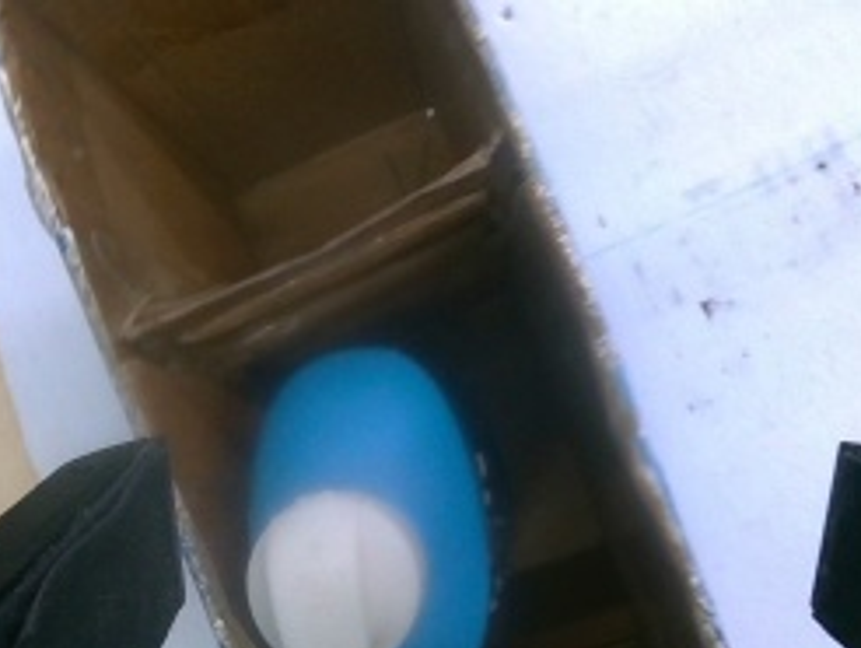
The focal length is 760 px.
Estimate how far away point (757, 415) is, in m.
0.317
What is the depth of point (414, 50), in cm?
27.6
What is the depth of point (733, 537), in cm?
31.7
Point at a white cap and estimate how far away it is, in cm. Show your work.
Position in the image: (334, 586)
Opposite edges: (266, 635), (409, 528)
Size in pixels = √((409 − 266)² + (635 − 528)²) = 179 px
Physical size ≈ 3.1 cm
Distance from the camera = focal length × physical size ÷ size in pixels = 760 × 3.1 ÷ 179 = 13.2 cm
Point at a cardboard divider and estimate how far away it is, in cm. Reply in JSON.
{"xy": [309, 271], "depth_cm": 18.5}
